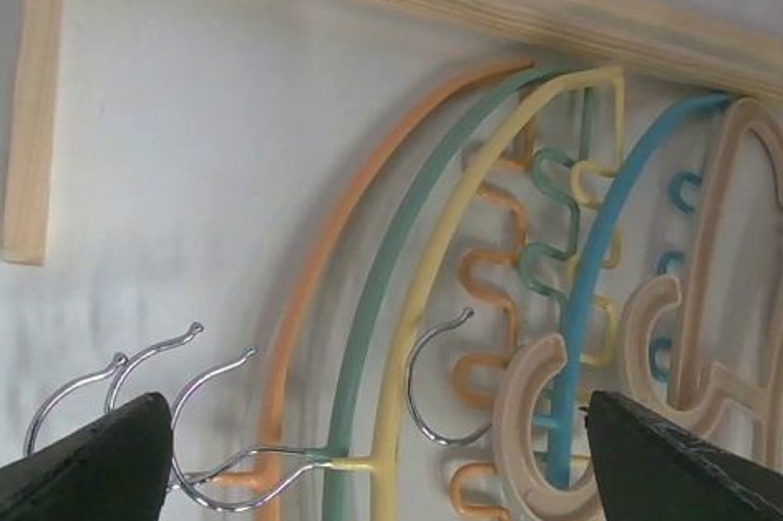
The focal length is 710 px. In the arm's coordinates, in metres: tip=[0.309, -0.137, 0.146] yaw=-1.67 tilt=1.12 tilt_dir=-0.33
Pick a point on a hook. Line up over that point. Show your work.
Hook: at (468, 312)
Where the gripper would land: (228, 430)
Gap right in the picture ≈ 0.089 m
Gap up in the picture ≈ 0.047 m
Picture right, in the arm's axes = (cos(yaw), sin(yaw)) = (cos(-1.67), sin(-1.67)) = (-0.099, -0.995)
Picture up, in the arm's axes = (-sin(yaw), cos(yaw)) = (0.995, -0.099)
Move = gap right × picture right + gap up × picture up = 0.089 × (-0.099, -0.995) + 0.047 × (0.995, -0.099) = (0.038, -0.093) m
New position = tip + move = (0.309, -0.137) + (0.038, -0.093) = (0.347, -0.230) m
Distance to move = √(0.038² + (-0.093)²) = 0.100 m
Already lined up (within 0.02 m)? 0.100 ≥ 0.02, so no
